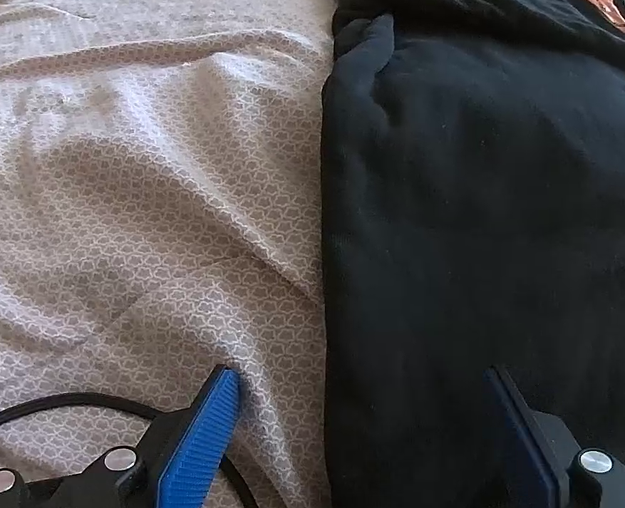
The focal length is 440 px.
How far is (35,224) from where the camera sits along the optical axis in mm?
138

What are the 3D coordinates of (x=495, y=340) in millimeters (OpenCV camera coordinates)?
(56, 27, 125)

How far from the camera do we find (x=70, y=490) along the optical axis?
6.5 cm

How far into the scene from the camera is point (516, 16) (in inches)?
8.29

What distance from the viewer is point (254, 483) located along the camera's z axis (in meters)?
0.11

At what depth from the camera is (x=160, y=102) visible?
0.540ft

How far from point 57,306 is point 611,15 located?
417 millimetres

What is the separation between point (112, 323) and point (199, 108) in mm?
86

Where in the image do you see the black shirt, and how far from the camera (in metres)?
[556, 211], 0.144 metres

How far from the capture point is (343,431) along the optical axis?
0.11 meters

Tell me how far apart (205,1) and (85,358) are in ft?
0.68

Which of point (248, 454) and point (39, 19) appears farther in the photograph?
point (39, 19)

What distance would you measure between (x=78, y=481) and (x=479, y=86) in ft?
0.60

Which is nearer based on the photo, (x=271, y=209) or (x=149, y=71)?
(x=271, y=209)

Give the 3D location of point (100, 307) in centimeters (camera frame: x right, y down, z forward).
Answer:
(-6.8, 1.6, 12.8)

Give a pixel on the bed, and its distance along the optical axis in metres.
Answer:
[86,211], 0.140 metres

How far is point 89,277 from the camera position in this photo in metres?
0.13

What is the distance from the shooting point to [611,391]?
126mm

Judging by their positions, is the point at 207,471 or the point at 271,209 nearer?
the point at 207,471
